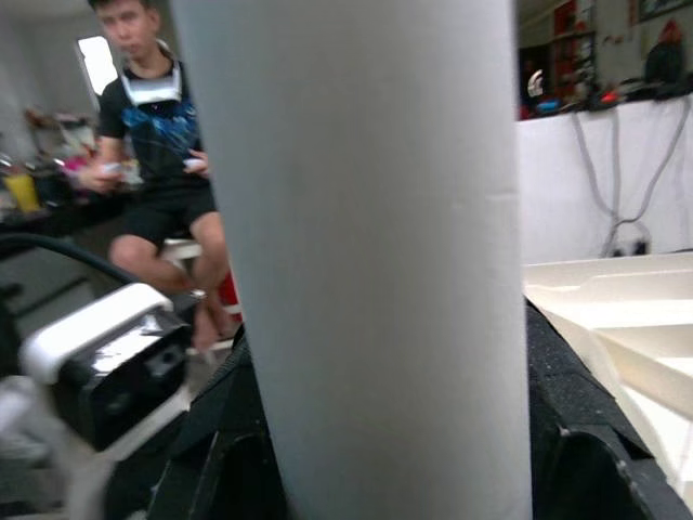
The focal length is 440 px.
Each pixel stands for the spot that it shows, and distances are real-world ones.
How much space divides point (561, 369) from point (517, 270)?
0.019 meters

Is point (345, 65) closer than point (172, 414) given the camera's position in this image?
Yes

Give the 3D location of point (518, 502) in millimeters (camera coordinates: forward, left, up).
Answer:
(61, -24, -35)

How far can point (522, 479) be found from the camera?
0.200 feet

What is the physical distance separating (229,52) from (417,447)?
5.2 cm

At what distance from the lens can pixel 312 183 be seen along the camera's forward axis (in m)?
0.049

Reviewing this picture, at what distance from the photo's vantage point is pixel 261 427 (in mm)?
62

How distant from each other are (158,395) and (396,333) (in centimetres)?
12.8

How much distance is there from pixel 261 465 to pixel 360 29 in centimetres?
5.8

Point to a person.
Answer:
(164, 164)

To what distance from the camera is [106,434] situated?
0.137 meters

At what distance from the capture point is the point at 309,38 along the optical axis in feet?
0.147

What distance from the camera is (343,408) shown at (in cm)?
5.5

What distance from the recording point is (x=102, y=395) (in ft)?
0.440

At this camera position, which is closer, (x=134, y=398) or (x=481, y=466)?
(x=481, y=466)

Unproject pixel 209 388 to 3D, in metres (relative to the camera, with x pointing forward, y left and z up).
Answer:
(0.072, 0.023, -0.022)

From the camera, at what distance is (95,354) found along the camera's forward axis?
0.448ft
